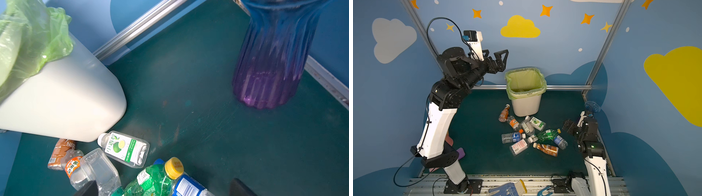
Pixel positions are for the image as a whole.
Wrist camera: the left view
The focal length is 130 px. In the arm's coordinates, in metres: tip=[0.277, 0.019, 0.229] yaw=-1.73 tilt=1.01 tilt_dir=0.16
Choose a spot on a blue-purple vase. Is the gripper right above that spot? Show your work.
Blue-purple vase: pixel (272, 62)
Going straight down, the gripper lands at: (206, 183)
Offset right in the image ~ 0.124 m
Offset up in the image ~ 0.135 m
Image right, in the arm's axes = (cos(yaw), sin(yaw)) = (cos(-1.73), sin(-1.73)) = (-0.159, -0.987)
Image up, in the arm's axes = (-sin(yaw), cos(yaw)) = (0.987, -0.159)
Move = offset right * image right + offset up * image up = 0.124 * (-0.159, -0.987) + 0.135 * (0.987, -0.159) = (0.114, -0.144) m
Goal = tip + move = (0.277, 0.019) + (0.114, -0.144) = (0.391, -0.125) m
Length of the move = sqrt(0.114**2 + (-0.144)**2) = 0.184 m
Lined up (within 0.02 m)? 0.184 >= 0.02, so no
